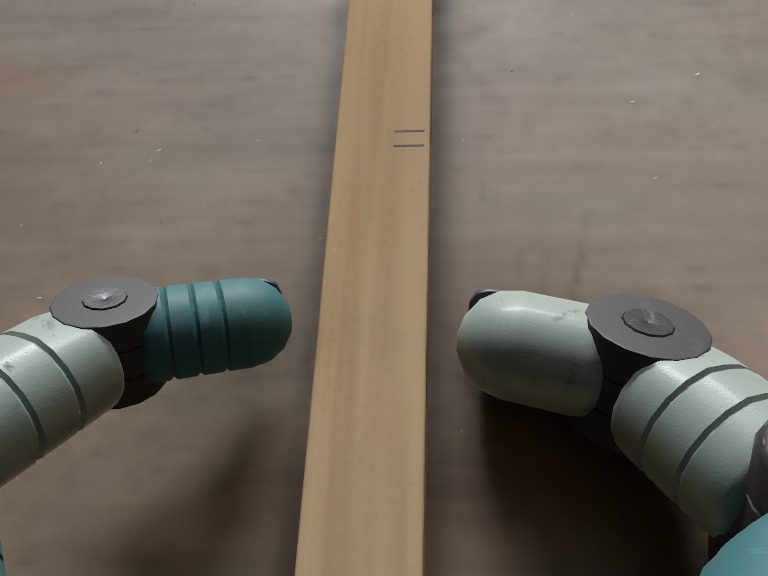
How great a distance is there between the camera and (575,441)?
0.180 m

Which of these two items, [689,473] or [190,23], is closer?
[689,473]

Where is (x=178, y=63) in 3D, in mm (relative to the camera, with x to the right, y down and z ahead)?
(-83, -91, 257)

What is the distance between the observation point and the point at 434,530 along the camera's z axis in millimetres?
174

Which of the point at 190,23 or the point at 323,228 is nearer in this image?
the point at 323,228

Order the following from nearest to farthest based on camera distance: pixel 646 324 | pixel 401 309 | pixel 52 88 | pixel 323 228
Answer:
1. pixel 646 324
2. pixel 401 309
3. pixel 323 228
4. pixel 52 88

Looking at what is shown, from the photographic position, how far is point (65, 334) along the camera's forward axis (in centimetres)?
14.7

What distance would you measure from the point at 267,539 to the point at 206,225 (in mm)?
107

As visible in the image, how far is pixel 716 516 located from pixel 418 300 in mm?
91

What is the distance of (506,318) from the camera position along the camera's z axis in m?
0.165

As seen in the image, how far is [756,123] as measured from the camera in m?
0.220

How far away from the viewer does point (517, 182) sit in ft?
0.718

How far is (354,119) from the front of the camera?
0.710ft

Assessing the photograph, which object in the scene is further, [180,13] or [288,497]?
[180,13]

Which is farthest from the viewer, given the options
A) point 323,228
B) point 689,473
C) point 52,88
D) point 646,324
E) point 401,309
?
point 52,88

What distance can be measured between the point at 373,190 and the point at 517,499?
10.2 cm

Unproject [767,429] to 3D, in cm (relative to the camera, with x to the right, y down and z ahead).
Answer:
(7.7, 2.8, 12.7)

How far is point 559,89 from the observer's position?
0.234 m

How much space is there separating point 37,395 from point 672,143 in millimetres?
207

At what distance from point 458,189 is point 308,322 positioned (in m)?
0.069

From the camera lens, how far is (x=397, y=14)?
236 mm

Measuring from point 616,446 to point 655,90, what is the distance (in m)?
0.136

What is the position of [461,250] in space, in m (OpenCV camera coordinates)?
(0.026, -0.012, 0.210)
